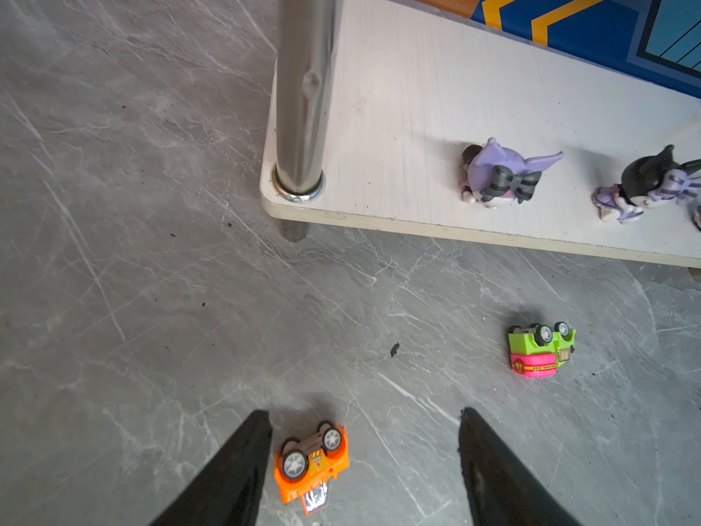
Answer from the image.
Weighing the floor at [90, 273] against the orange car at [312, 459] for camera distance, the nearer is the orange car.
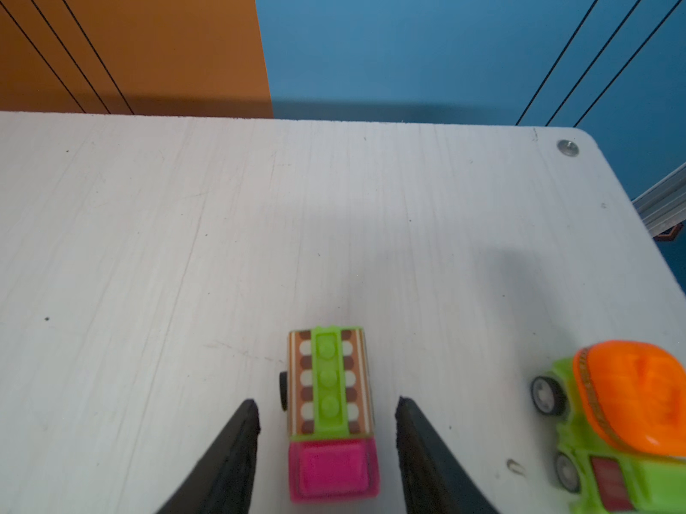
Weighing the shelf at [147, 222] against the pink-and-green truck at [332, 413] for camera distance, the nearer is the pink-and-green truck.
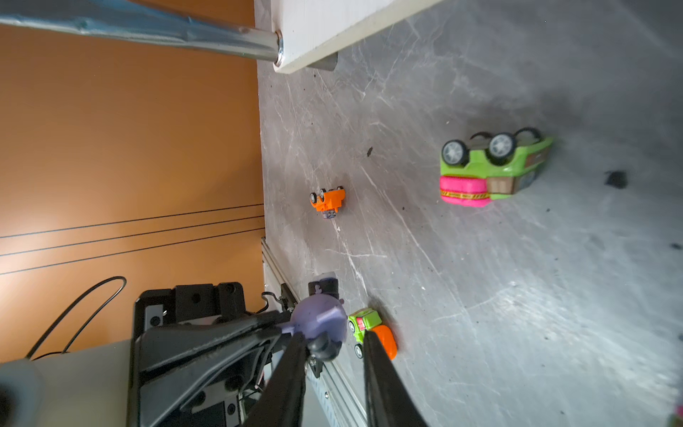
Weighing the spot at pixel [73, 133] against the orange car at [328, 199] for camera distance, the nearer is the orange car at [328, 199].
